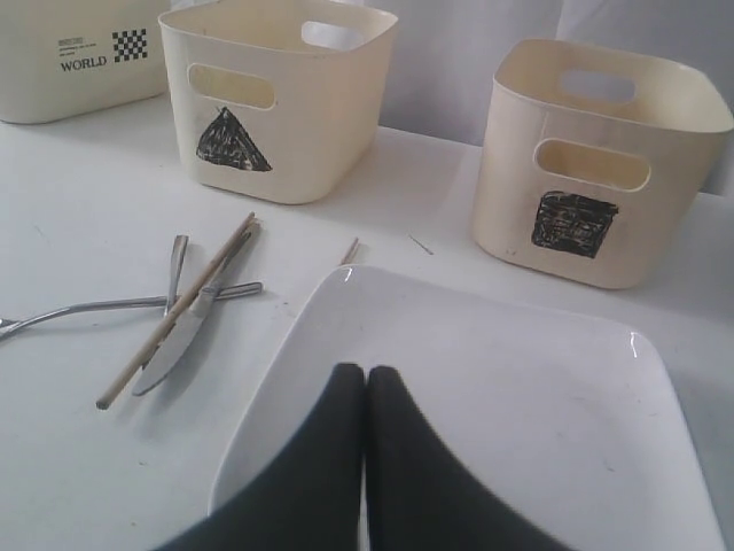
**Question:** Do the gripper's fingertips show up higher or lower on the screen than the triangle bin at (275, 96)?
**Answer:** lower

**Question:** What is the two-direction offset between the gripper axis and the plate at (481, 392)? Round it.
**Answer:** right: 8 cm; down: 14 cm

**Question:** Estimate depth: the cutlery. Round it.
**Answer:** roughly 38 cm

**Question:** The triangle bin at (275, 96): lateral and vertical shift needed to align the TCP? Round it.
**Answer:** left: 7 cm; up: 3 cm

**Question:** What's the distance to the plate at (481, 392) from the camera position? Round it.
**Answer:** roughly 36 cm

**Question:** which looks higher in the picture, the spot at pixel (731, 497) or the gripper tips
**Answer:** the gripper tips

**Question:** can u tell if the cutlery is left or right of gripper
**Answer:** left

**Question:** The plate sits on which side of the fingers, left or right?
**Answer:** right

